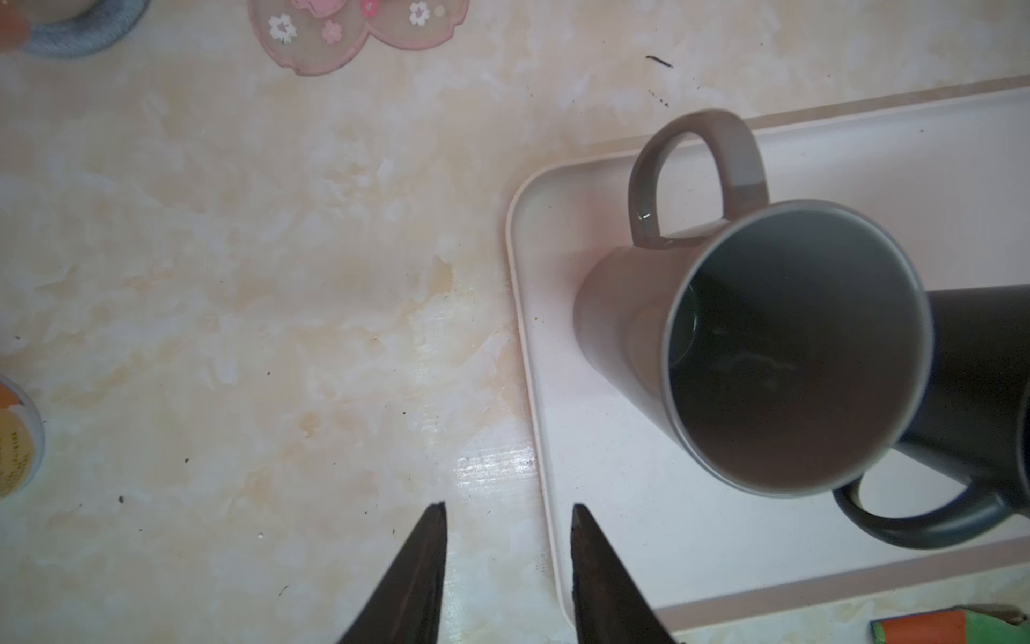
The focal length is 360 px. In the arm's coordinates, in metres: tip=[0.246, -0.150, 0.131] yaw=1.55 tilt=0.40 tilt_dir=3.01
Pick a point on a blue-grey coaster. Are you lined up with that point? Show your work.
Blue-grey coaster: pixel (83, 43)
Where the gripper would land: (499, 390)
Gap right in the image ≈ -0.219 m
Gap up in the image ≈ 0.178 m
Image right, in the arm's axes = (cos(yaw), sin(yaw)) = (cos(1.55), sin(1.55)) = (0.021, 1.000)
Image up, in the arm's axes = (-sin(yaw), cos(yaw)) = (-1.000, 0.021)
Move = gap right × image right + gap up × image up = -0.219 × (0.021, 1.000) + 0.178 × (-1.000, 0.021) = (-0.183, -0.215) m
Goal = tip + move = (0.246, -0.150) + (-0.183, -0.215) = (0.063, -0.365) m
Length of the move = √((-0.183)² + (-0.215)²) = 0.282 m
Lined up (within 0.02 m)? 0.282 ≥ 0.02, so no
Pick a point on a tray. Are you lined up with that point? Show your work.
Tray: pixel (724, 553)
Where the gripper would land: (499, 390)
Gap right in the image ≈ 0.141 m
Gap up in the image ≈ -0.099 m
Image right, in the arm's axes = (cos(yaw), sin(yaw)) = (cos(1.55), sin(1.55)) = (0.021, 1.000)
Image up, in the arm's axes = (-sin(yaw), cos(yaw)) = (-1.000, 0.021)
Move = gap right × image right + gap up × image up = 0.141 × (0.021, 1.000) + (-0.099) × (-1.000, 0.021) = (0.102, 0.139) m
Goal = tip + move = (0.246, -0.150) + (0.102, 0.139) = (0.348, -0.011) m
Length of the move = √(0.102² + 0.139²) = 0.172 m
Lined up (within 0.02 m)? 0.172 ≥ 0.02, so no
